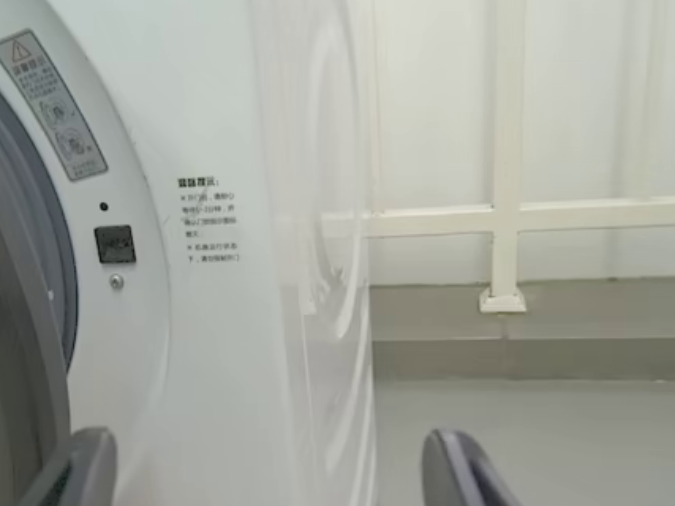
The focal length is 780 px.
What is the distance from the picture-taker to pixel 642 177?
1239 millimetres

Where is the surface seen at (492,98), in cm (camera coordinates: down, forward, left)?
(-22.8, 121.5, -22.4)

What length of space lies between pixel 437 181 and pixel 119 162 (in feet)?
2.929

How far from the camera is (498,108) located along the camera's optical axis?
116.2 centimetres

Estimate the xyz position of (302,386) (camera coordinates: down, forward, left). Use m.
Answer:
(0.080, 0.465, 0.022)

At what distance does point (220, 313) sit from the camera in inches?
16.53

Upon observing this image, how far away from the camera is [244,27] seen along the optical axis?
37.4 cm

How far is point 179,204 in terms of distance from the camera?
1.321 feet

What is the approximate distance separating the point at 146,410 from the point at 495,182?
2.744 feet

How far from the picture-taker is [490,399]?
3.949 ft

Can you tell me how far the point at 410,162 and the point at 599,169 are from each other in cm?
28.8

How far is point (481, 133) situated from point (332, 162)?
2.288 feet

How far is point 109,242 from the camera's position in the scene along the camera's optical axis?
1.422 ft

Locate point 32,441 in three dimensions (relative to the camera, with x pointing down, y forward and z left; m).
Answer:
(0.085, 0.330, 0.138)

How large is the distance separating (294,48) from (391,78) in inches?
31.08

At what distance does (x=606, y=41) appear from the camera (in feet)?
3.952

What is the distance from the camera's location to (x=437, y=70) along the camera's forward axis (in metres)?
1.214
